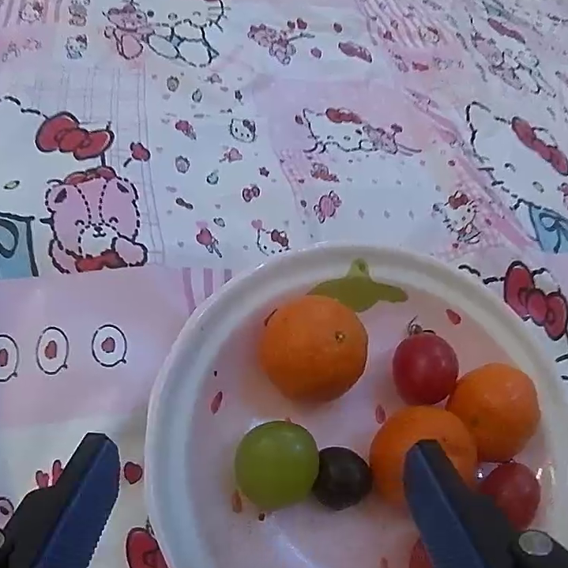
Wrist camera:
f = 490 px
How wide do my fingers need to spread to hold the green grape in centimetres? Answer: 3.1 centimetres
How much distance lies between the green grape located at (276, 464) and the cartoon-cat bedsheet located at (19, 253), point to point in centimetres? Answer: 13.4 centimetres
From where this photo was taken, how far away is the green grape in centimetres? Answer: 16.8 centimetres
